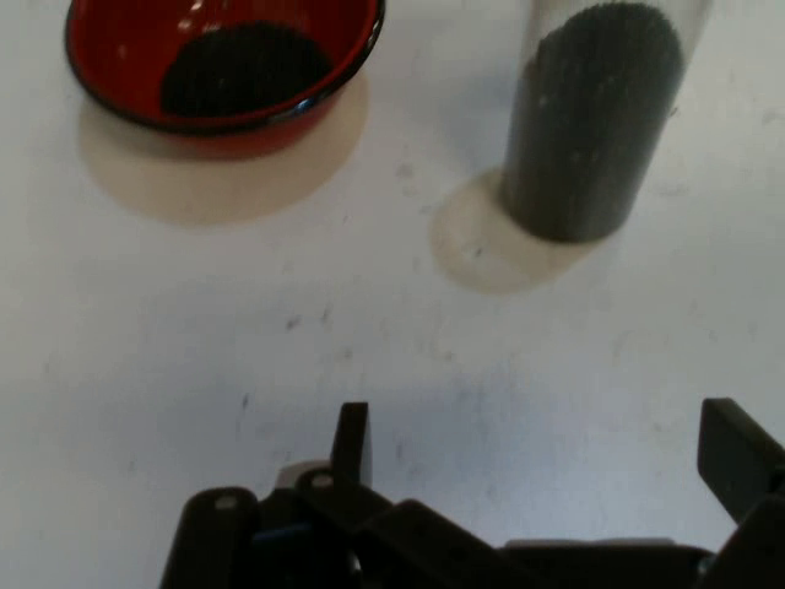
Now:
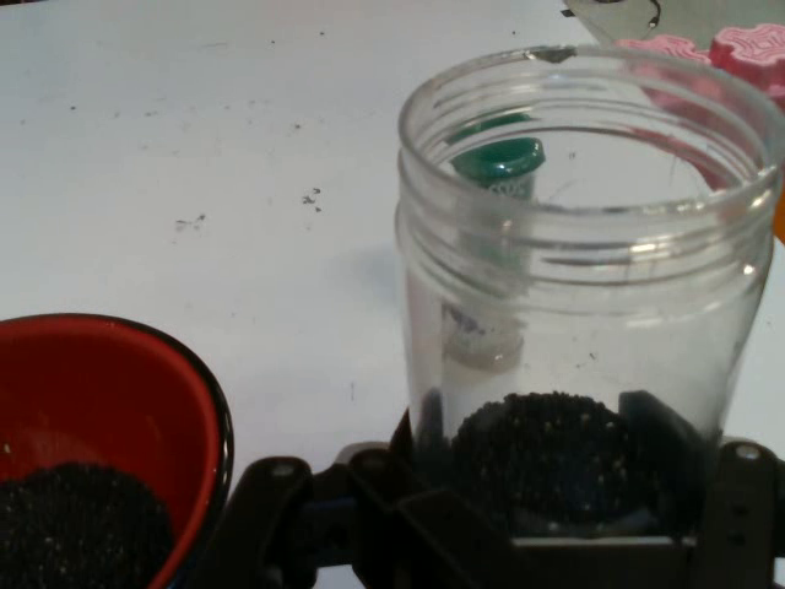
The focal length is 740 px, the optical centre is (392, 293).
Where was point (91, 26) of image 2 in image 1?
out of view
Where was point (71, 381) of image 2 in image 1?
out of view
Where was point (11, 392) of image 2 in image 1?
out of view
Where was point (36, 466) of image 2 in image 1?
[242, 24]
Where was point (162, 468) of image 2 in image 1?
[327, 35]
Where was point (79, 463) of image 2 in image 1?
[270, 26]
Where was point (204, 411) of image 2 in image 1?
out of view
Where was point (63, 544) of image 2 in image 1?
[264, 70]
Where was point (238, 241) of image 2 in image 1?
out of view
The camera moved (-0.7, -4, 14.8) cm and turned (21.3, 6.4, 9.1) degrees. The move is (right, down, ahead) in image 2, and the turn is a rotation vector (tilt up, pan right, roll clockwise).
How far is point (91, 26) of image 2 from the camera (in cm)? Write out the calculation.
Match in image 1: out of view, so can't triangulate
Depth by eye ~ 68.8 cm
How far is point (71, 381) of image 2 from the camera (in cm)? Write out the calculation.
Match in image 1: out of view, so can't triangulate
Depth by eye ~ 28.7 cm
